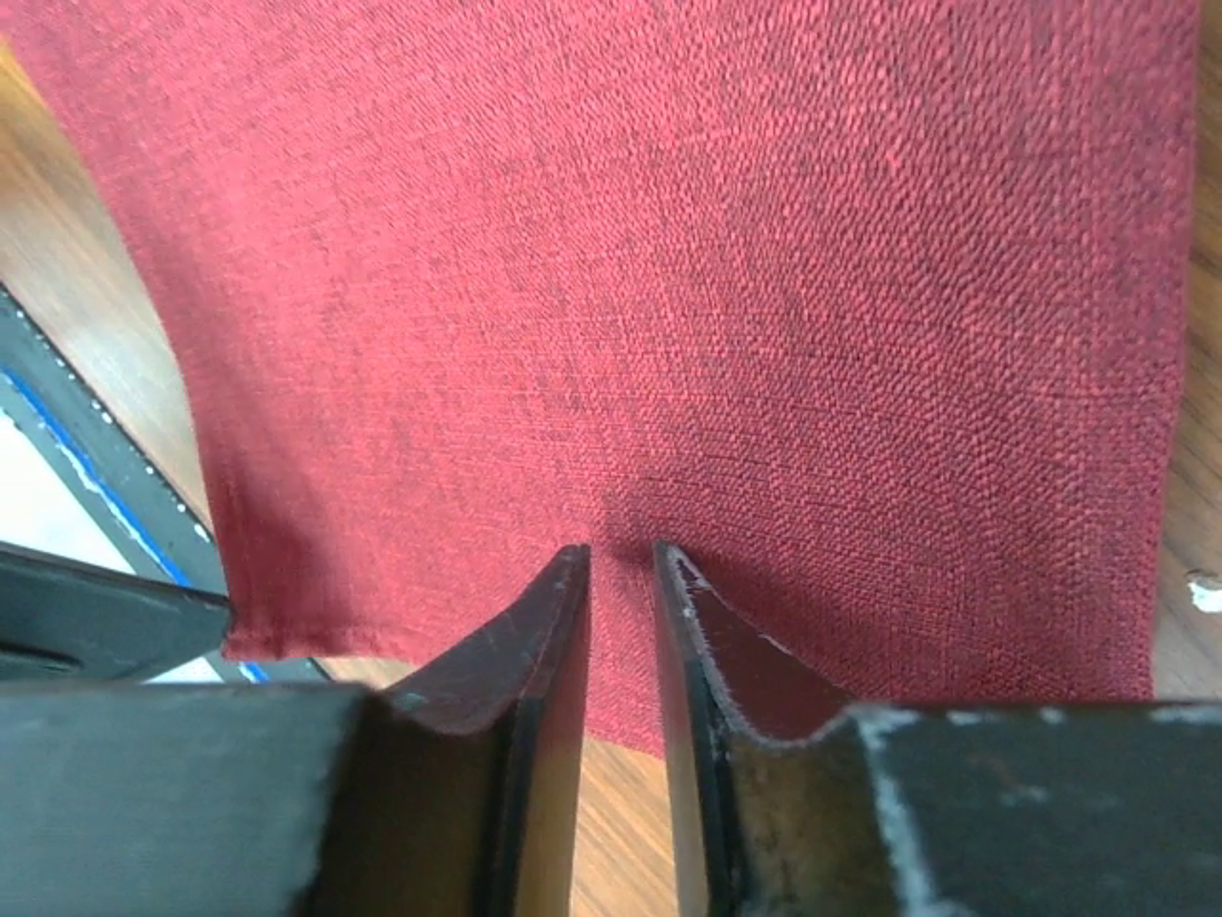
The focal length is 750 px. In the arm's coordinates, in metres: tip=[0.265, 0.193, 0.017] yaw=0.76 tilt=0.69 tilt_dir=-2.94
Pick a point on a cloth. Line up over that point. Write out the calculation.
Cloth: at (795, 291)
Spot straight below the gripper: (635, 546)
Gap right in the picture ≈ 0.028 m
Gap up in the picture ≈ 0.059 m
Picture right, in the arm's axes = (cos(yaw), sin(yaw)) = (cos(0.76), sin(0.76)) = (0.725, 0.689)
Picture up, in the arm's axes = (-sin(yaw), cos(yaw)) = (-0.689, 0.725)
Move = gap right × picture right + gap up × picture up = 0.028 × (0.725, 0.689) + 0.059 × (-0.689, 0.725) = (-0.020, 0.062) m
New position = tip + move = (0.265, 0.193) + (-0.020, 0.062) = (0.245, 0.255) m
Distance to move = √((-0.020)² + 0.062²) = 0.065 m
Lined up already (within 0.02 m)? 0.065 ≥ 0.02, so no
